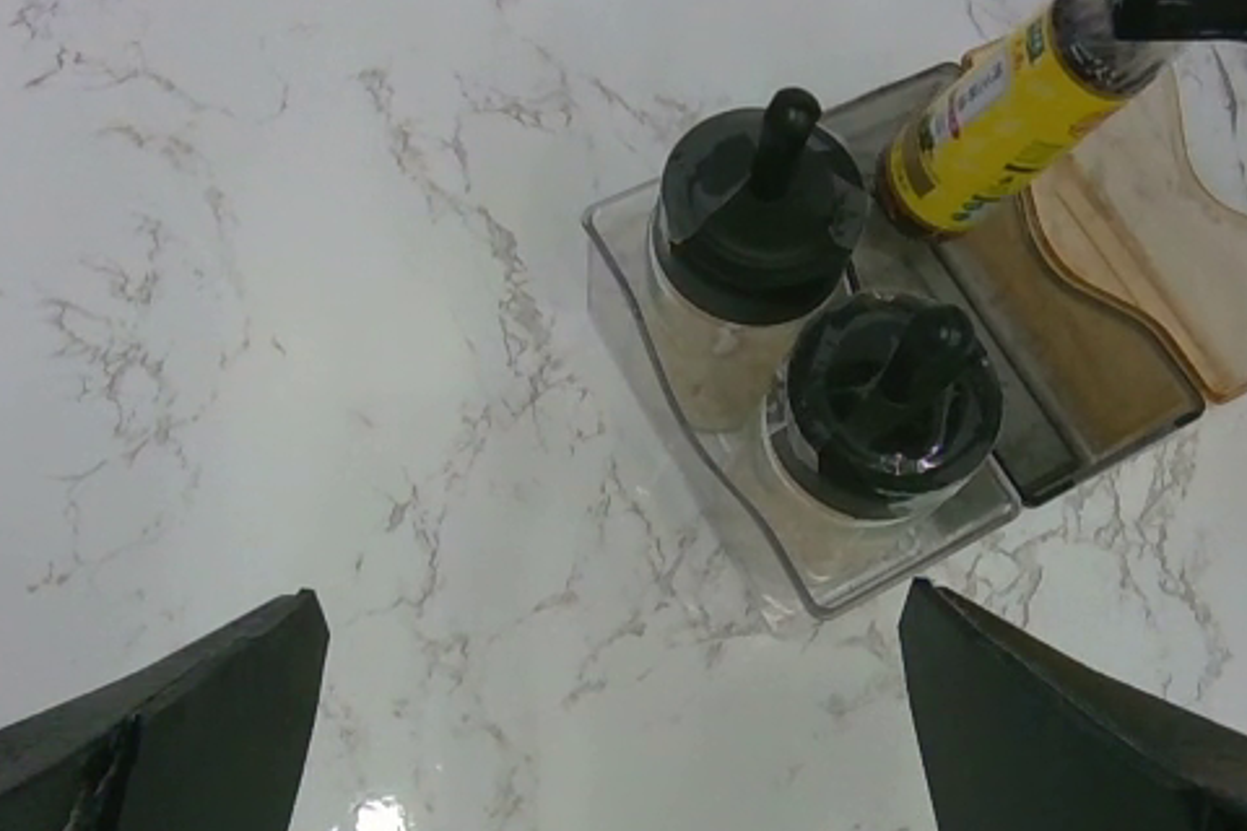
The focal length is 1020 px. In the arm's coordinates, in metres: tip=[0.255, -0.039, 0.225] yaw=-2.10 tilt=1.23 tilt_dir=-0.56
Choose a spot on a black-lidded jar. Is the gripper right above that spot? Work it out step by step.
Black-lidded jar: pixel (765, 201)
Where the gripper would land: (564, 760)
Offset right in the picture ~ 0.052 m
Offset up in the picture ~ 0.144 m
Picture right, in the arm's axes = (cos(yaw), sin(yaw)) = (cos(-2.10), sin(-2.10)) = (-0.505, -0.863)
Picture up, in the arm's axes = (-sin(yaw), cos(yaw)) = (0.863, -0.505)
Move = offset right * picture right + offset up * picture up = 0.052 * (-0.505, -0.863) + 0.144 * (0.863, -0.505) = (0.098, -0.118) m
Goal = tip + move = (0.255, -0.039) + (0.098, -0.118) = (0.353, -0.157) m
Distance to move = sqrt(0.098**2 + (-0.118)**2) = 0.153 m
Lined up (within 0.02 m)? 0.153 >= 0.02, so no
